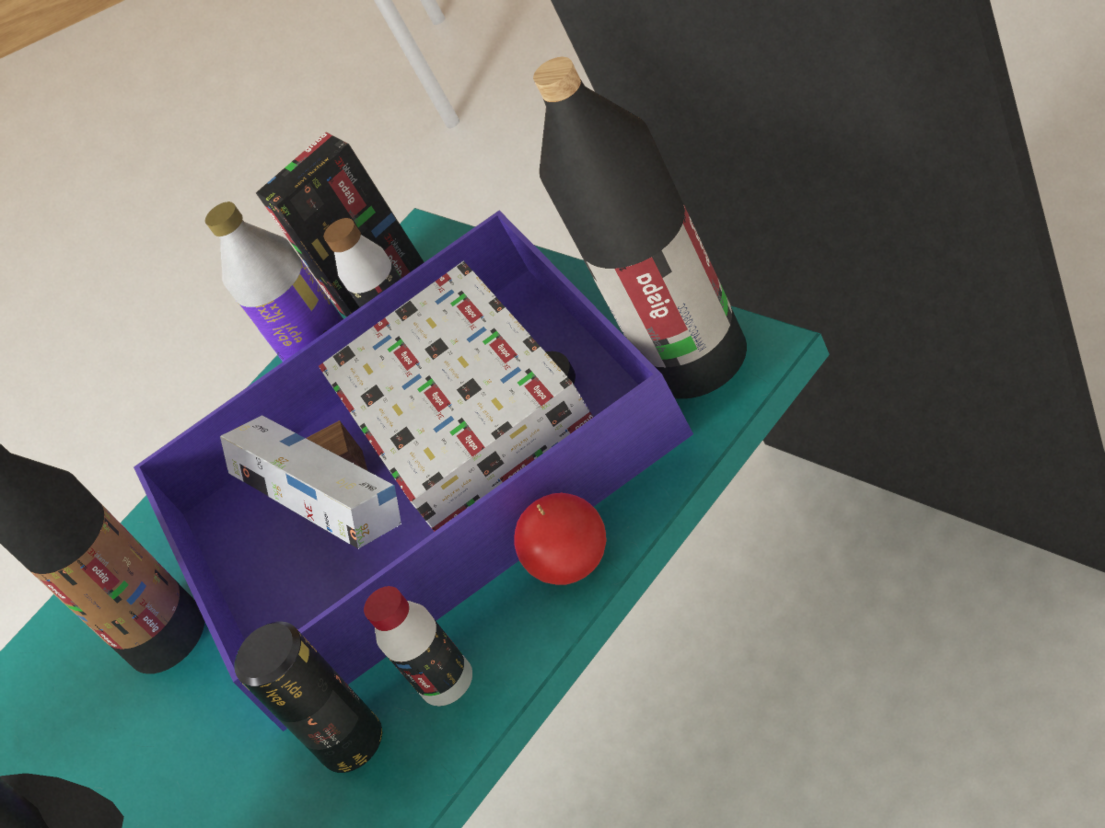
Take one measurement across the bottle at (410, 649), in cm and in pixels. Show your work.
Actual size ~ 4.2 cm
Endpoints: (394, 663), (439, 626)
Size in the image = sqrt((439 - 394)**2 + (663 - 626)**2) = 58 px
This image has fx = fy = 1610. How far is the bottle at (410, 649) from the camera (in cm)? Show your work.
Depth = focal length * actual size / size in the image = 1610 * 4.2 / 58 = 116.6 cm
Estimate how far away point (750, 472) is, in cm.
221.3
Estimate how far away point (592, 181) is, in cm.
115.9
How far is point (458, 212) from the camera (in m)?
2.88
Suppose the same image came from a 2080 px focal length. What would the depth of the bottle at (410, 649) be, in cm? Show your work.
Depth = focal length * actual size / size in the image = 2080 * 4.2 / 58 = 150.6 cm
